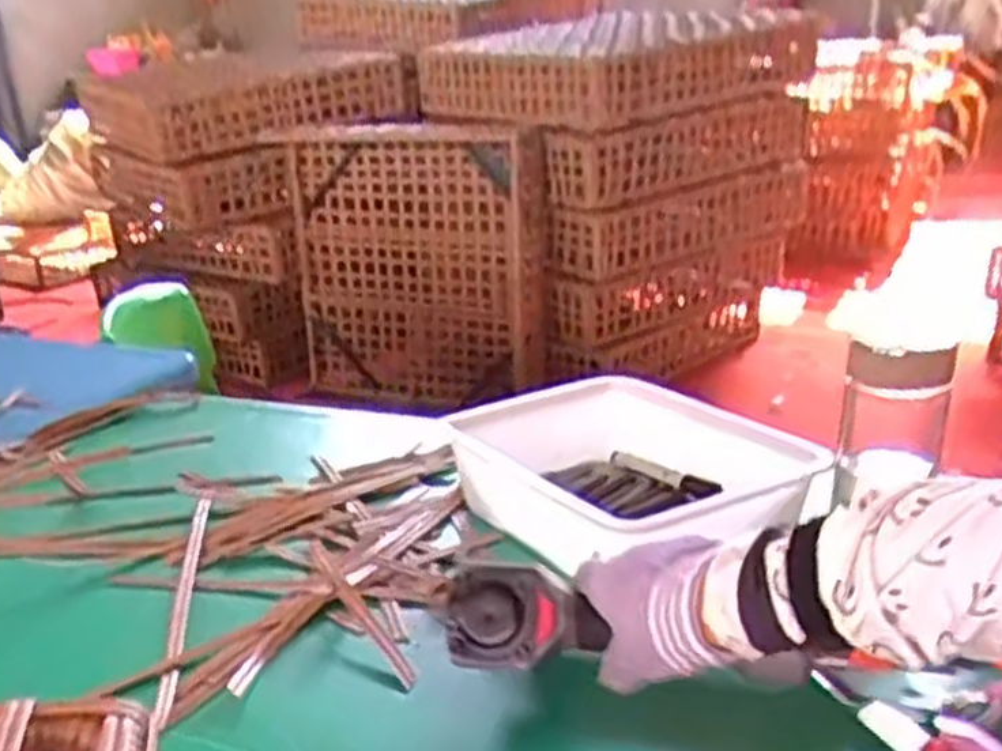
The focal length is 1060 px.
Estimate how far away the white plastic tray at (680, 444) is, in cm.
86.3
